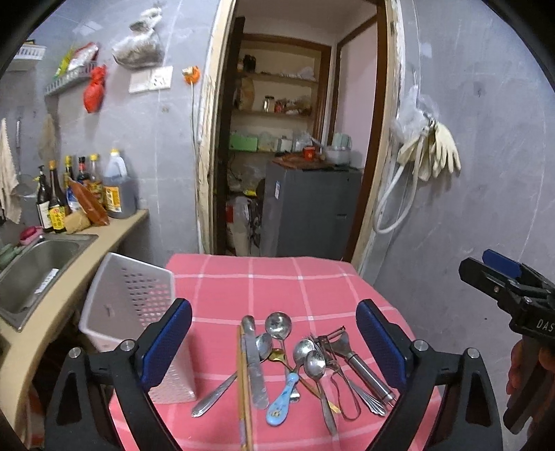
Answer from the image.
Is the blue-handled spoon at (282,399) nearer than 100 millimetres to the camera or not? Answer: no
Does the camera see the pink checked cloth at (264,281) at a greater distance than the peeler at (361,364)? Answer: yes
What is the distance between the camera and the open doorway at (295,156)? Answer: about 1315 millimetres
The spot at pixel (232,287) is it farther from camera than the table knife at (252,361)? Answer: yes
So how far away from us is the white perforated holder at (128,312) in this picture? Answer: about 210 millimetres
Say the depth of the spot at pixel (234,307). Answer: about 364 millimetres
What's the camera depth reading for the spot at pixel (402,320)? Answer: about 347 millimetres
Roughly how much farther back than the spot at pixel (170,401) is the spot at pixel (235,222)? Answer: about 1513 millimetres
